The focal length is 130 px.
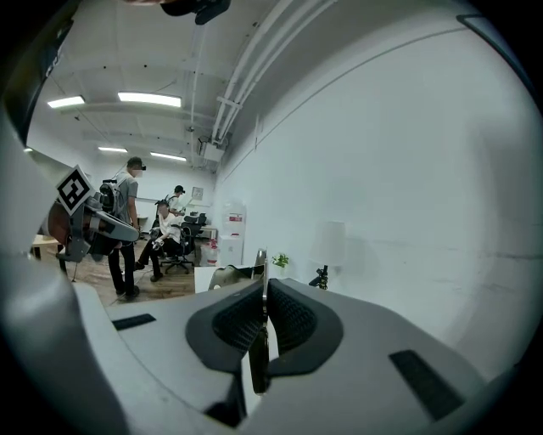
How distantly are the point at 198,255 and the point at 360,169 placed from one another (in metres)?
3.723

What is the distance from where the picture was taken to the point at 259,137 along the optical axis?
5.316ft

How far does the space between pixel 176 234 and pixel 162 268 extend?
2.594 feet

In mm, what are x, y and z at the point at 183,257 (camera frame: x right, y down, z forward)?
(-1851, 878, 2302)

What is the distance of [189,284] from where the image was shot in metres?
1.731

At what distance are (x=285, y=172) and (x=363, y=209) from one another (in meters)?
0.701

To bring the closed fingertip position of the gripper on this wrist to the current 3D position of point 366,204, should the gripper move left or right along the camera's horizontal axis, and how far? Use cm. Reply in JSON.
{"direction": "right", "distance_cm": 43.0}

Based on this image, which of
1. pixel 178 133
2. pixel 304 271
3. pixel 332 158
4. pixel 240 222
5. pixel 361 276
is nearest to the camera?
pixel 361 276

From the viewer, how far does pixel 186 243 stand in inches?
85.61

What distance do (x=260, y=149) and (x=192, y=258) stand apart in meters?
2.929

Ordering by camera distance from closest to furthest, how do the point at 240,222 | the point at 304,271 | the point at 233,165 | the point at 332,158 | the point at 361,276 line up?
the point at 361,276 → the point at 332,158 → the point at 304,271 → the point at 240,222 → the point at 233,165

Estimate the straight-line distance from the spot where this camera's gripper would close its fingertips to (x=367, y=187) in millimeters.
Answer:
614

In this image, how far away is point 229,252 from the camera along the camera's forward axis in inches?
62.39

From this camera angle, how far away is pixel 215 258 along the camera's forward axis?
2383 mm

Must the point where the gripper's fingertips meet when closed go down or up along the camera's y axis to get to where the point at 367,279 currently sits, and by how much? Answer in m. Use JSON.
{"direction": "down", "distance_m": 0.226}

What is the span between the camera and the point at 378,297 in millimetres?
390

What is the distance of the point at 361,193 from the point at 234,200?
1.495m

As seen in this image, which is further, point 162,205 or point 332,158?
point 162,205

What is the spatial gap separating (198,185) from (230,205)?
15.110ft

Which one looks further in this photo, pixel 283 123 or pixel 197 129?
pixel 197 129

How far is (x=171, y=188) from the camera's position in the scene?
458.2cm

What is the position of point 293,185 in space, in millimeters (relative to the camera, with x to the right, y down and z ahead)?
(163, -227, 939)

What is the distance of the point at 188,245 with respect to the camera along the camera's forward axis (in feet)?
7.239

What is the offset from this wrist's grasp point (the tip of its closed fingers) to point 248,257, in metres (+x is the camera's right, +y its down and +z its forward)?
(-0.288, 0.462, 1.409)

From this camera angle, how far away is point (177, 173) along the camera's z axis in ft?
15.184

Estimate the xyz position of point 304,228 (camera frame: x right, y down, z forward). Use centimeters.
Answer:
(20.6, 8.5, 81.1)
